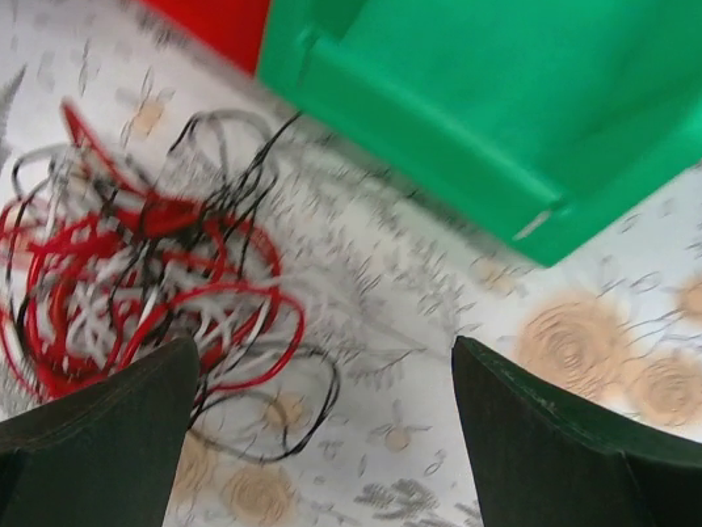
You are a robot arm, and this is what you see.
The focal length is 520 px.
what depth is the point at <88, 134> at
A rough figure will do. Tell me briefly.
Somewhere near 21 cm.
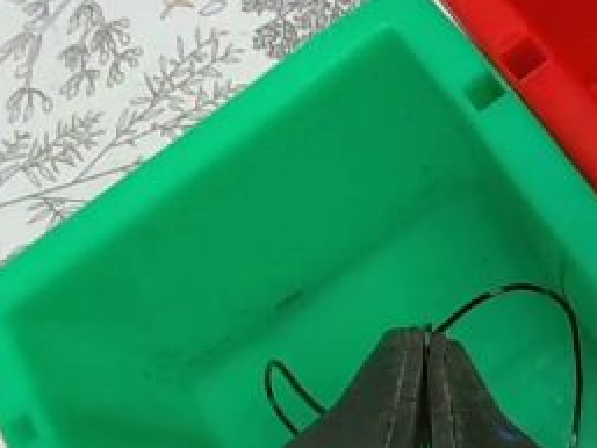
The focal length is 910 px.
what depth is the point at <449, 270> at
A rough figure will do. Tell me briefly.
Somewhere near 24 cm.
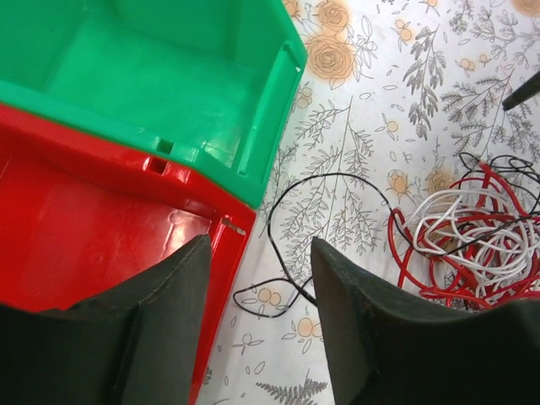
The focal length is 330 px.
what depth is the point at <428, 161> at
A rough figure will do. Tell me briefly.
Somewhere near 27 cm.
